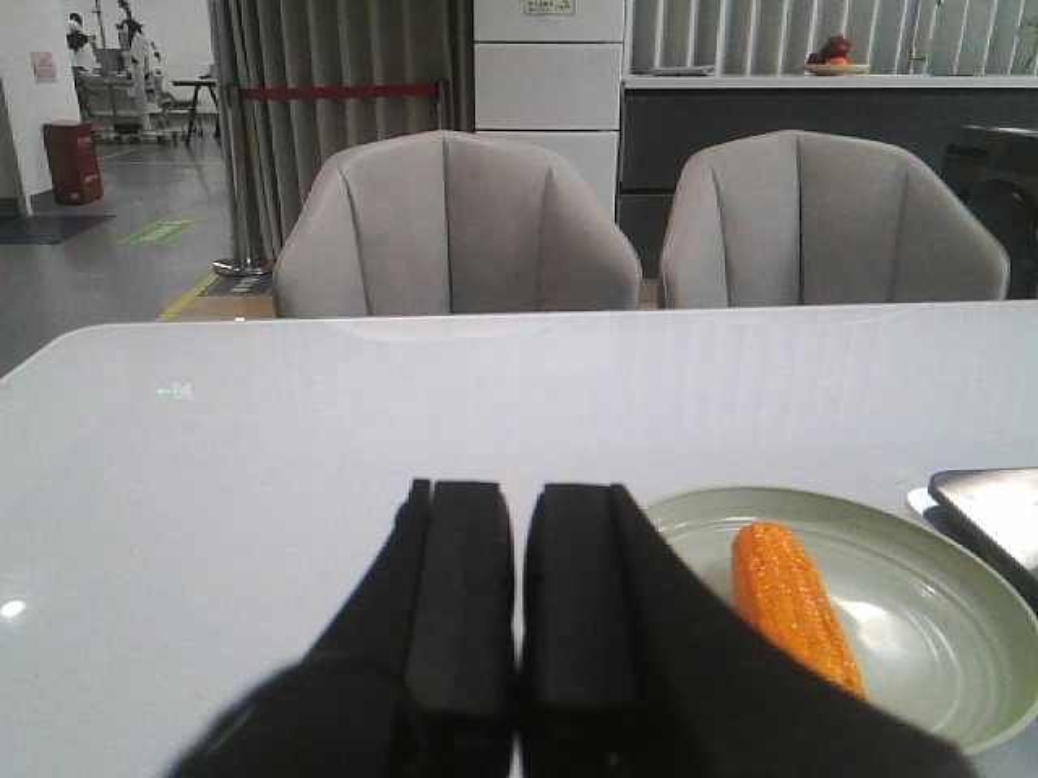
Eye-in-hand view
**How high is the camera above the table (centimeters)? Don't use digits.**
Twenty-seven centimetres.

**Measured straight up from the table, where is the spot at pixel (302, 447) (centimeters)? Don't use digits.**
Zero centimetres.

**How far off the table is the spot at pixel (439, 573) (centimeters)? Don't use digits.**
Twenty-two centimetres.

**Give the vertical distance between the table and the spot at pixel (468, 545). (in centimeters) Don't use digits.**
Twenty-two centimetres.

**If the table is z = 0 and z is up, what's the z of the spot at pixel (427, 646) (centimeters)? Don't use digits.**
Twenty-two centimetres.

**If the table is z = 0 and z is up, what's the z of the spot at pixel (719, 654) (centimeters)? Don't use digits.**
Twenty-two centimetres.

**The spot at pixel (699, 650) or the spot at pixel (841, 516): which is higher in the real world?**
The spot at pixel (699, 650).

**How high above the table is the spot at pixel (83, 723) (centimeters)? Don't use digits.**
Zero centimetres.

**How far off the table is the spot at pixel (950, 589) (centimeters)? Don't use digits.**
Two centimetres.

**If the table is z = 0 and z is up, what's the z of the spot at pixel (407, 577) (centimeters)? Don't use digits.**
Twenty-two centimetres.

